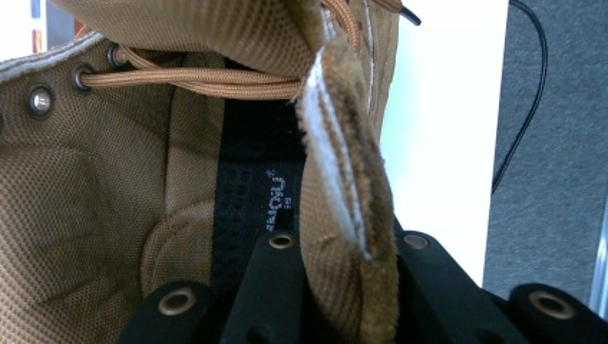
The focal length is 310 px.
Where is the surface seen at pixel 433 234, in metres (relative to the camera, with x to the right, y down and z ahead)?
(0.117, 0.056, 0.279)

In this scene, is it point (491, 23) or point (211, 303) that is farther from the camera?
point (491, 23)

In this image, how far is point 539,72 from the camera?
840 mm

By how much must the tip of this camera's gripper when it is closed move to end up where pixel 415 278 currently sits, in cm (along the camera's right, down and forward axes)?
(1.4, 1.6, -4.8)

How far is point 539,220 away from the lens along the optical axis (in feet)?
2.95

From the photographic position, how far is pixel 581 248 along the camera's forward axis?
2.974 ft

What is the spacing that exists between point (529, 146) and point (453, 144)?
78.7cm

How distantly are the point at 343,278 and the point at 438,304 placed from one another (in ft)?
0.06

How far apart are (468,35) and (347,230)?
0.27 metres

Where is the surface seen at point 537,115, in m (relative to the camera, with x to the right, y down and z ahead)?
(0.647, -0.156, 0.857)

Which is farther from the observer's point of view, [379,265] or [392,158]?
[392,158]

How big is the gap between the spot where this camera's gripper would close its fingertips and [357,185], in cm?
5.1

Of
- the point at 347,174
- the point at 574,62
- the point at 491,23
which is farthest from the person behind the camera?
the point at 574,62

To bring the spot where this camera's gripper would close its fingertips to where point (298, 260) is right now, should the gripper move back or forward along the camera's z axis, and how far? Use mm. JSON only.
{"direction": "back", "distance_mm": 40}

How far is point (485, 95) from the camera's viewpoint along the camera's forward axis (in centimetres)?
26.4

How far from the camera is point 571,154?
86.5 centimetres

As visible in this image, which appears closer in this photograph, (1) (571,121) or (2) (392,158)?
(2) (392,158)

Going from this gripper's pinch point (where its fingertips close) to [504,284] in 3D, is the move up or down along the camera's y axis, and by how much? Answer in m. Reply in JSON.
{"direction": "down", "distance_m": 0.334}

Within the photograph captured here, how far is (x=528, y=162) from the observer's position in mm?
876

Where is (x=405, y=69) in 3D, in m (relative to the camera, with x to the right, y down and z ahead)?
(0.087, -0.088, 0.267)

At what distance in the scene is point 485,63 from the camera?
10.28 inches

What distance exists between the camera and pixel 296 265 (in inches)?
2.76

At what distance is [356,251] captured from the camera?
62 millimetres

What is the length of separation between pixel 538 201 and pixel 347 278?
106.6cm

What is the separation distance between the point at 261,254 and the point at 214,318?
0.02 meters

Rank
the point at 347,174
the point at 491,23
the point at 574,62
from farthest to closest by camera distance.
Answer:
the point at 574,62 > the point at 491,23 > the point at 347,174

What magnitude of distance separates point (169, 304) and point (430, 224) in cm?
25.9
